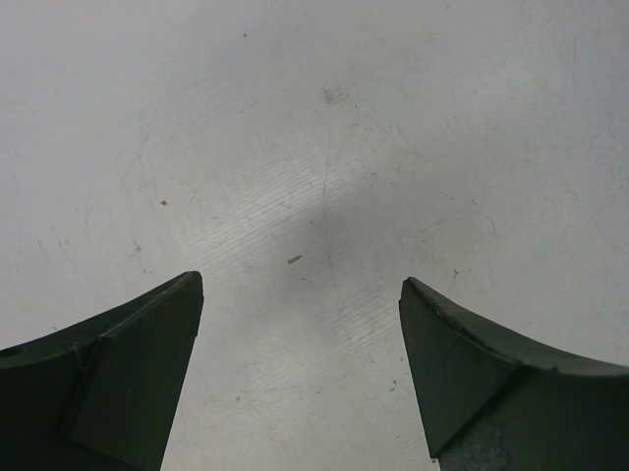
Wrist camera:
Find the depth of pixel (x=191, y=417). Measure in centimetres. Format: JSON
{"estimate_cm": 31.3}
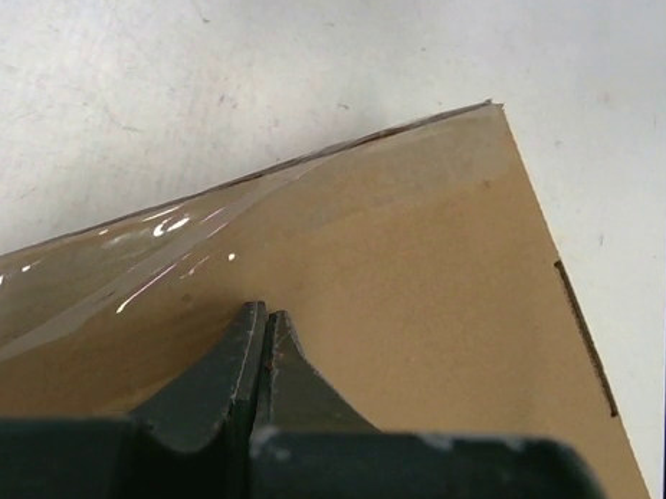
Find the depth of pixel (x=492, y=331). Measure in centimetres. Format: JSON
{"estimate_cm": 19.0}
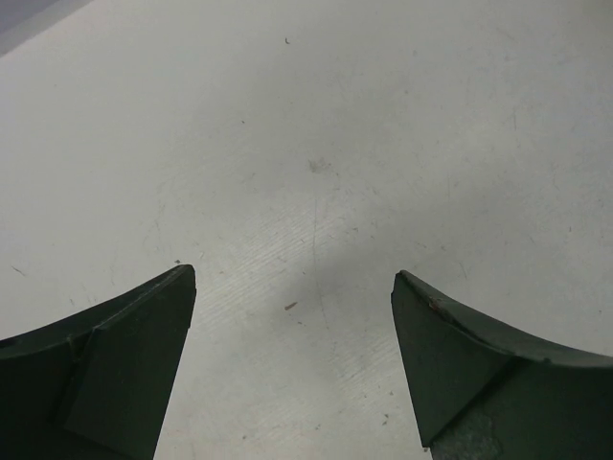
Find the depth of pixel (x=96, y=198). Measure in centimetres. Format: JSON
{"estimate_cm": 35.0}
